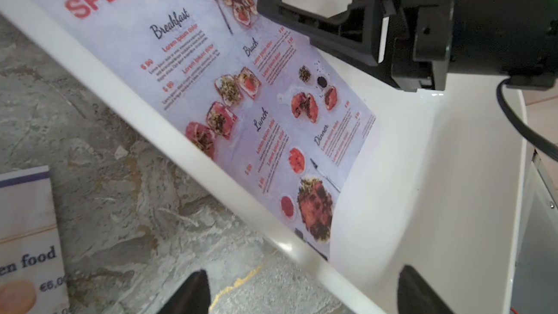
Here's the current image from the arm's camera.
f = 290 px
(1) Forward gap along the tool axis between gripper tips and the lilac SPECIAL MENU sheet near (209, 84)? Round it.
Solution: 4 inches
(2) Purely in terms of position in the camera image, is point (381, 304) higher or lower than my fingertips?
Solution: lower
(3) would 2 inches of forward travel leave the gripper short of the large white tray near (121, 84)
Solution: no
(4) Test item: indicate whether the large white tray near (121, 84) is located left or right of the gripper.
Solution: left
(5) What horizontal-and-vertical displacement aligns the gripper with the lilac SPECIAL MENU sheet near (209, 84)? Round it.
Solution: 2 inches left / 1 inch up
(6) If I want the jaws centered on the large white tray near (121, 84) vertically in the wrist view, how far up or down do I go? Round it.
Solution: 2 inches up
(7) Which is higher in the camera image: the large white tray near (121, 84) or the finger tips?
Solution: the large white tray near (121, 84)
